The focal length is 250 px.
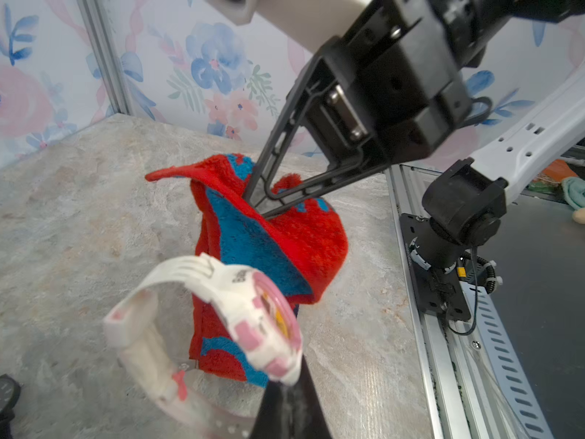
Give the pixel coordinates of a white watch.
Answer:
[248,316]

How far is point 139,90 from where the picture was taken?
2.093ft

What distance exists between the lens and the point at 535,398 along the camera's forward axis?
280 mm

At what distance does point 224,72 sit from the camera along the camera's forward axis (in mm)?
583

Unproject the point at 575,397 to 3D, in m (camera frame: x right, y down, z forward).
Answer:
(0.333, 0.196, 0.287)

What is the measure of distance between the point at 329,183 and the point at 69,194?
0.47m

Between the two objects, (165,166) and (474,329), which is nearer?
(474,329)

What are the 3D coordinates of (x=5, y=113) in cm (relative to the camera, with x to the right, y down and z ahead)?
(-51.4, -17.8, 43.7)

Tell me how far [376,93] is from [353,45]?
0.02 m

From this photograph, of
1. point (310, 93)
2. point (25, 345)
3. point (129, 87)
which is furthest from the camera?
point (129, 87)

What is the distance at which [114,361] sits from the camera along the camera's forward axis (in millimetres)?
249

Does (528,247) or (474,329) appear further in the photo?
(528,247)

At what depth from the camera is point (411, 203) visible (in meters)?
0.52

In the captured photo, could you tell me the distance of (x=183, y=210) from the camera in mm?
413

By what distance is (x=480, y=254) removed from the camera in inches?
17.32

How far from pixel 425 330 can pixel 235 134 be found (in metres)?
0.59

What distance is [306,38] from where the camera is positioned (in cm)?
14.1

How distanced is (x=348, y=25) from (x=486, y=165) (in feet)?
0.90
